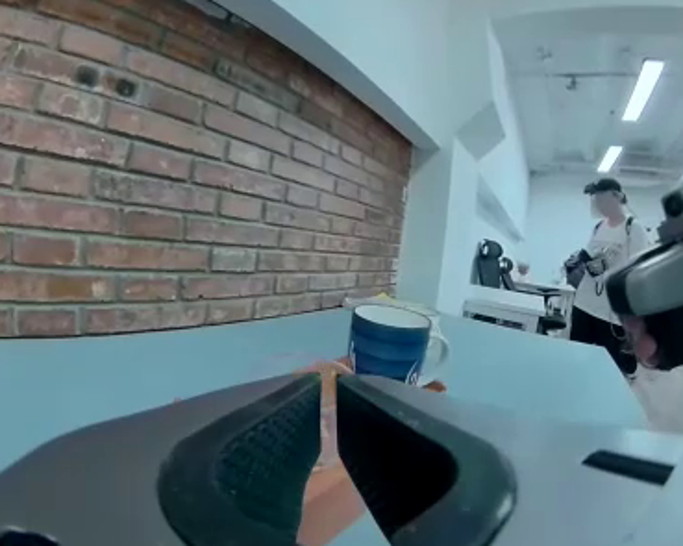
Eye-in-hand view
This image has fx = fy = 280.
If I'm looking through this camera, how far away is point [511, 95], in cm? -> Looks like 248.2 centimeters.
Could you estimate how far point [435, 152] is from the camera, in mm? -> Maybe 1069 millimeters.
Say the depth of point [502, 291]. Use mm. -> Looks like 1808 millimeters.
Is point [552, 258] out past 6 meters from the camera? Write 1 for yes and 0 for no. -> 0
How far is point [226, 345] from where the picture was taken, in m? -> The camera is 0.498 meters from point [226, 345].
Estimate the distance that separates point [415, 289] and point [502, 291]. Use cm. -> Somewhere around 104.5 centimeters.
